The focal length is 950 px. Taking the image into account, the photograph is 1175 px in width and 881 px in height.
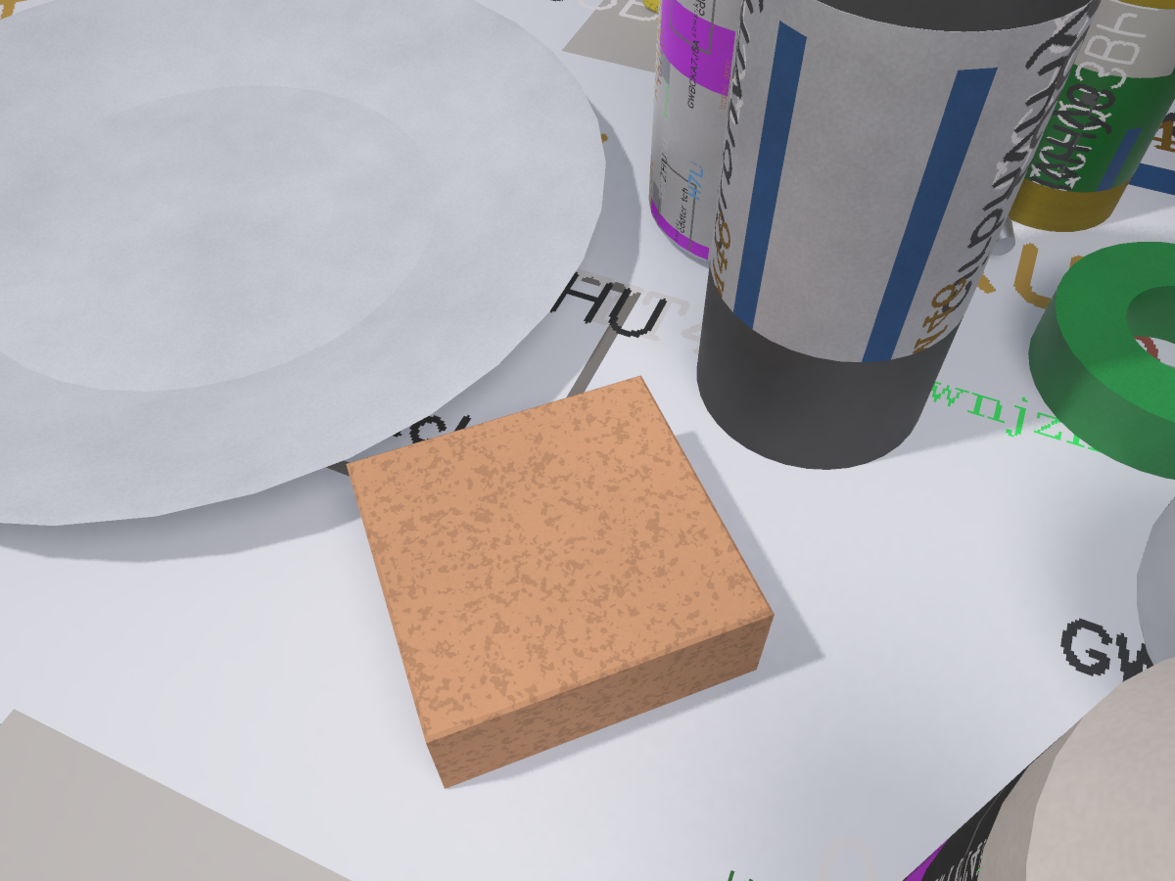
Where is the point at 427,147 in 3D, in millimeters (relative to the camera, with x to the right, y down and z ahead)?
(-52, -96, 309)

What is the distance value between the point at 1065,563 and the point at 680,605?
10.0 cm

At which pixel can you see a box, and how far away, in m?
(554,576), 0.187 m

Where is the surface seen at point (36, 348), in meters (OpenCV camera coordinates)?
(-0.150, -0.025, 0.258)

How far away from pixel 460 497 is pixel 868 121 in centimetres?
10.6

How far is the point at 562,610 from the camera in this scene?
0.599 ft

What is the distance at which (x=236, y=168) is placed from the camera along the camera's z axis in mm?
305

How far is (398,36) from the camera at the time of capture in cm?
33.4

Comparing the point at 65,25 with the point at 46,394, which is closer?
the point at 46,394

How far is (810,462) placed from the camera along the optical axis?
234mm

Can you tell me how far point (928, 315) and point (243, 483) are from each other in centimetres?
15.2

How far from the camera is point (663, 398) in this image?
25.0 cm

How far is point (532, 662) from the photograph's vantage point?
176 mm

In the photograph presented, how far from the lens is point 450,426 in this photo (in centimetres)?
24.5

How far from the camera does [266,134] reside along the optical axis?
0.32m

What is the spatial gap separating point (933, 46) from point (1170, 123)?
0.23 m

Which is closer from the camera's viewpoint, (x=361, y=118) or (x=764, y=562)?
(x=764, y=562)

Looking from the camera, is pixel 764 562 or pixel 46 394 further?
pixel 46 394
